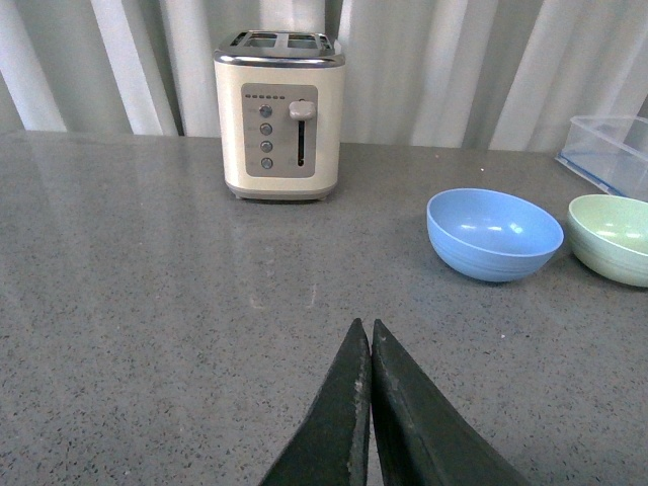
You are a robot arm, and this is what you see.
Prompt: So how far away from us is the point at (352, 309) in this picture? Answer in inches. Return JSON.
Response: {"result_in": 14.6}

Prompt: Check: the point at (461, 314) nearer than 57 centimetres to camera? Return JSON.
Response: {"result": true}

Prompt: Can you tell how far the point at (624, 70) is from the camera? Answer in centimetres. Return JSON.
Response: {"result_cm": 67.6}

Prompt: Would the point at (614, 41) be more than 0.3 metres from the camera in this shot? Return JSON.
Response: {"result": true}

